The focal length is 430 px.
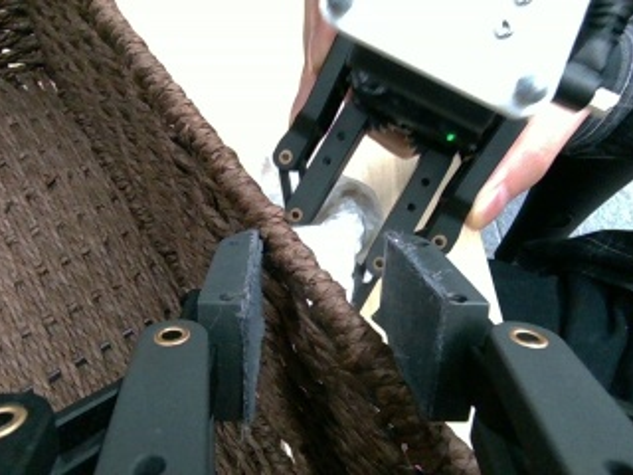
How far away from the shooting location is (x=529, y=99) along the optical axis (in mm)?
112

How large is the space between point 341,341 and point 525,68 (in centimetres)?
8.3

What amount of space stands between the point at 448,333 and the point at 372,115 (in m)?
0.10

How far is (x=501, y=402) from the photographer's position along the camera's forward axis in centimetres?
6.5

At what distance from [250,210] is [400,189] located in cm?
20.9

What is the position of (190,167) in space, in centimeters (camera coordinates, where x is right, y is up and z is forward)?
(-4.0, 2.2, 13.4)

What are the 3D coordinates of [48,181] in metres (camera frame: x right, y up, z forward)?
(-0.151, 0.032, 0.231)

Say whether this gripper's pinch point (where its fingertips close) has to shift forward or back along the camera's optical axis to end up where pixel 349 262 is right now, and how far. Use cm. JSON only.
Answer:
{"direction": "forward", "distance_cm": 4.8}

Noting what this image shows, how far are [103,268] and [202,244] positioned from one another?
82mm

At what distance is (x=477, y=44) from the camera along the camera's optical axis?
0.11 meters

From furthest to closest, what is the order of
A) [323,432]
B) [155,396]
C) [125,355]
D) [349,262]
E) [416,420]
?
[125,355], [349,262], [323,432], [416,420], [155,396]

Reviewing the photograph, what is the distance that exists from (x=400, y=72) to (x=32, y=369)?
0.645 feet

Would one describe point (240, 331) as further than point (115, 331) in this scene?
No

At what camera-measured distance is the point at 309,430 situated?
0.495ft

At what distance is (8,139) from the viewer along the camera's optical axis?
23.6 cm

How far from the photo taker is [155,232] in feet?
0.72

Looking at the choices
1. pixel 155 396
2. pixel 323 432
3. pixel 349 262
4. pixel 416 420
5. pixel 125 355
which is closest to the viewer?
pixel 155 396

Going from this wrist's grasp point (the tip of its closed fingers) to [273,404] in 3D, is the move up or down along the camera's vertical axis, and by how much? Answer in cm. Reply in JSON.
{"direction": "down", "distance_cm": 6.0}

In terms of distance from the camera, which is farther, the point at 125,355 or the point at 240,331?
the point at 125,355

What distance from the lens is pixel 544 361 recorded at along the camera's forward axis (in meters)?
0.07

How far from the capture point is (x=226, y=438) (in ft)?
0.63

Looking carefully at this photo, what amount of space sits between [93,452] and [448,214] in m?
0.13

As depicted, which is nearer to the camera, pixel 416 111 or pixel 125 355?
pixel 416 111

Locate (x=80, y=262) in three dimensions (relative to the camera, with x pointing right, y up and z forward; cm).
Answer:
(-12.3, -1.3, 21.4)

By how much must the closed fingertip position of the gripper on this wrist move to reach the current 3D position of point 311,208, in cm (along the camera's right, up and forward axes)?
(-0.3, 1.8, 5.0)

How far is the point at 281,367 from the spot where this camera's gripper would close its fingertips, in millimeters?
47

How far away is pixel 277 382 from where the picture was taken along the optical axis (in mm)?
157
